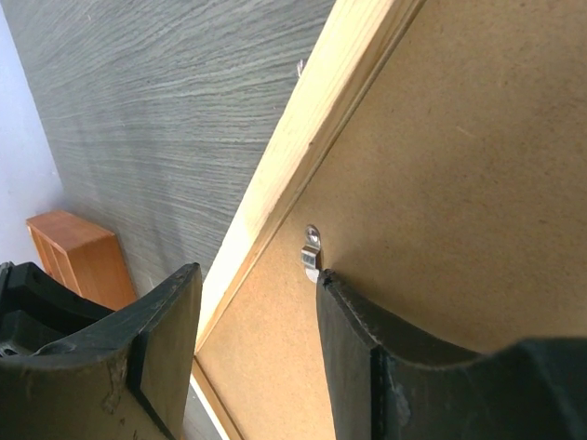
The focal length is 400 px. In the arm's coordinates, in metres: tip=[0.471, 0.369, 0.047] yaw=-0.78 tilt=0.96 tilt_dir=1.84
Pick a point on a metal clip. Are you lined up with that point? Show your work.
Metal clip: pixel (310, 251)
Where the gripper would land if lowered vertically: (300, 258)
Gap right in the image ≈ 0.006 m
Gap up in the image ≈ 0.006 m
Image right, in the arm's axes = (cos(yaw), sin(yaw)) = (cos(-0.78), sin(-0.78)) = (0.711, -0.703)
Image up, in the arm's axes = (-sin(yaw), cos(yaw)) = (0.703, 0.711)
Move = gap right × image right + gap up × image up = 0.006 × (0.711, -0.703) + 0.006 × (0.703, 0.711) = (0.008, 0.000) m
New position = tip + move = (0.471, 0.369) + (0.008, 0.000) = (0.479, 0.369) m
Distance to move = √(0.008² + 0.000²) = 0.008 m
Lined up (within 0.02 m)? 0.008 < 0.02, so yes
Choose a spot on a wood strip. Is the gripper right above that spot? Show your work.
Wood strip: pixel (365, 27)
Where the gripper would land if lowered vertically: (300, 258)
Gap right in the image ≈ 0.032 m
Gap up in the image ≈ 0.083 m
Image right, in the arm's axes = (cos(yaw), sin(yaw)) = (cos(-0.78), sin(-0.78)) = (0.711, -0.703)
Image up, in the arm's axes = (-sin(yaw), cos(yaw)) = (0.703, 0.711)
Move = gap right × image right + gap up × image up = 0.032 × (0.711, -0.703) + 0.083 × (0.703, 0.711) = (0.081, 0.037) m
New position = tip + move = (0.471, 0.369) + (0.081, 0.037) = (0.552, 0.406) m
Distance to move = √(0.081² + 0.037²) = 0.089 m
Lined up (within 0.02 m)? 0.089 ≥ 0.02, so no
